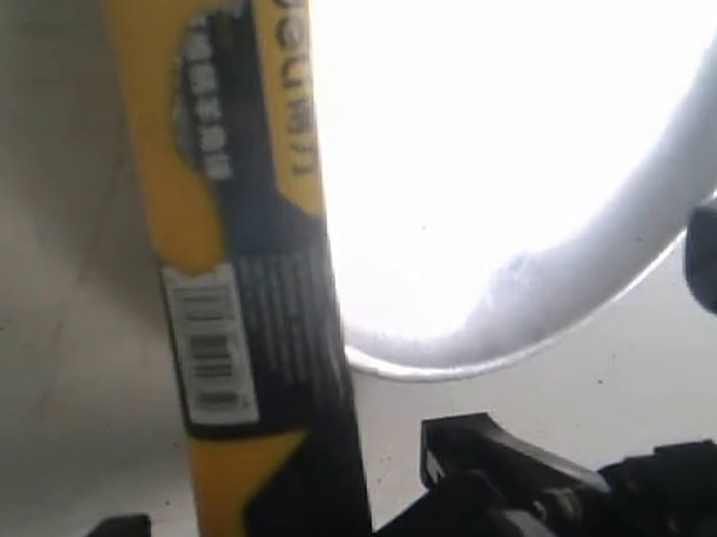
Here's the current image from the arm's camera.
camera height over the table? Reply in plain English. It's 13.5 centimetres up.
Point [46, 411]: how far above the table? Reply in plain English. It's 0.0 centimetres up.
